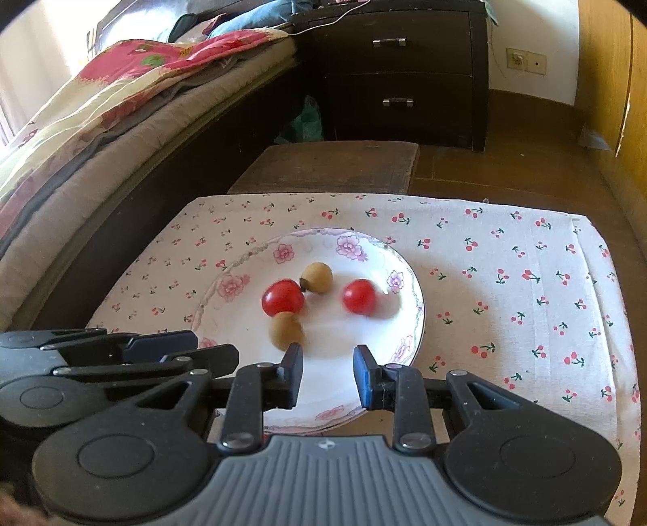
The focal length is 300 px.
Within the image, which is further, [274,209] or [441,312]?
[274,209]

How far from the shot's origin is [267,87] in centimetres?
63.7

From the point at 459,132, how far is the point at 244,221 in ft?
2.472

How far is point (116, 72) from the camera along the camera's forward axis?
48.3cm

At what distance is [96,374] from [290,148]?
485mm

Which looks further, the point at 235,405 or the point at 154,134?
the point at 154,134

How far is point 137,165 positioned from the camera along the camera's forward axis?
38.6 cm

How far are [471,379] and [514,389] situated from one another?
135 millimetres

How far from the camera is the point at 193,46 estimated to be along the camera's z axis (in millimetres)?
573

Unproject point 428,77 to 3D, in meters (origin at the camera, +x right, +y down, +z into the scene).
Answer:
(0.290, -0.577, 0.676)

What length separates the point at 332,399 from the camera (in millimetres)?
199

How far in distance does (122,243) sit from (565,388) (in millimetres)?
545

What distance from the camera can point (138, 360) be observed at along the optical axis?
156mm

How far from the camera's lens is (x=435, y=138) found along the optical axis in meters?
0.821

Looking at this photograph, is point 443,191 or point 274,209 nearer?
point 274,209

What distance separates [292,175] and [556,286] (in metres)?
0.371

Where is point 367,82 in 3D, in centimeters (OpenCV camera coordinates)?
(12.4, -59.0, 74.9)

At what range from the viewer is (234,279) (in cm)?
27.2

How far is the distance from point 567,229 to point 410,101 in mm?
698

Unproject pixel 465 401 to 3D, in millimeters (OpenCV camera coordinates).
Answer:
(38, 32, 71)

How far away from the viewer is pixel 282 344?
227mm

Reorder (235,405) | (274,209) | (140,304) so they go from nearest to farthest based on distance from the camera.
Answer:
(235,405)
(140,304)
(274,209)

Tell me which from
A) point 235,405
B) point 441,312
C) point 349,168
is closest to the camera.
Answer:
point 235,405
